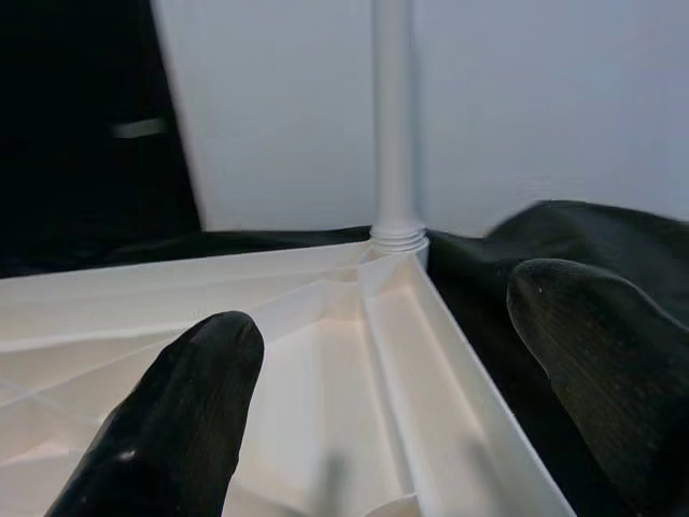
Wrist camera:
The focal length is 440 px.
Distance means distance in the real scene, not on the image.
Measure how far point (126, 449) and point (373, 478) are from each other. 18.8cm
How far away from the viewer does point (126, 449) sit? 6.0cm
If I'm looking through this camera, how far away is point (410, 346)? 31.7cm
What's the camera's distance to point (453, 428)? 23.6cm
